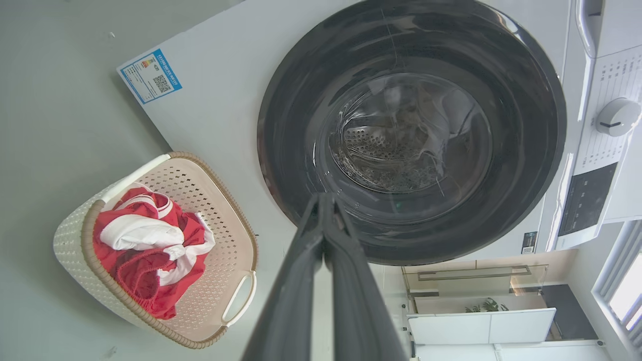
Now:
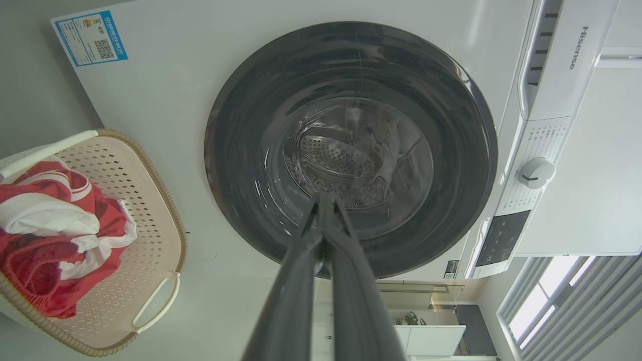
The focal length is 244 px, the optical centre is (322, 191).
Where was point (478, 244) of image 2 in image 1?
[558, 211]
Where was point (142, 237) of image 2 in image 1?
[220, 243]
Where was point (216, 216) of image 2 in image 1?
[277, 217]
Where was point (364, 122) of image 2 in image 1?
[405, 101]
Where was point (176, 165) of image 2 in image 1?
[236, 174]
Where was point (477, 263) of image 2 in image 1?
[560, 233]
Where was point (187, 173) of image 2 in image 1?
[246, 180]
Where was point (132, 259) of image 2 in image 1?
[214, 264]
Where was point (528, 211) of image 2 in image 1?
[615, 164]
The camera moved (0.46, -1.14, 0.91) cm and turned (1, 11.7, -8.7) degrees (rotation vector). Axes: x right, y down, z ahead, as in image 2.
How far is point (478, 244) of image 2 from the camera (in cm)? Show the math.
Match in image 1: (558, 211)
Lens distortion: too large to triangulate
Depth by eye ≈ 53.5 cm
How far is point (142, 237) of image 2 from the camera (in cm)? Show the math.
Match in image 1: (220, 243)
Lens distortion: small
Without the rotation = (220, 243) rotated by (-1, -11.7, 8.7) degrees = (146, 232)
Disparity in y = 232 - 237 = -5 px, too small to triangulate
Depth by eye ≈ 47.4 cm
